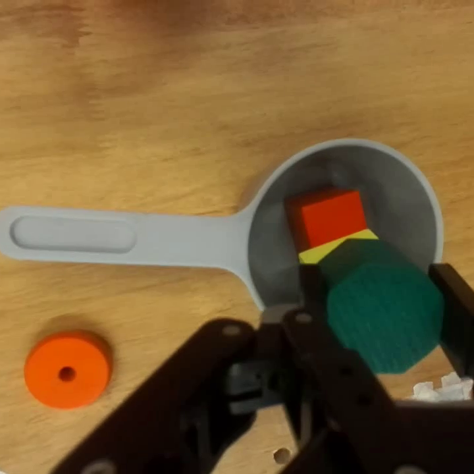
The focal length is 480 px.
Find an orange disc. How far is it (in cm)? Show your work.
Position in the image: (66, 359)
Edge pixels: (68, 330), (68, 409)
Size in pixels = 409 − 330 = 79 px
Actual size ≈ 3.7 cm
Distance from the camera = focal length × actual size / size in pixels = 480 × 3.7 / 79 = 22.5 cm
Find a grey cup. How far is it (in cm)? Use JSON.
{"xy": [402, 203], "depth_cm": 21.6}
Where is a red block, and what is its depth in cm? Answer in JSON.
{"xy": [332, 216], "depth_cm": 21.4}
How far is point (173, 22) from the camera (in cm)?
21.6
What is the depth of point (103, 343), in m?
0.229
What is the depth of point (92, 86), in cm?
21.2
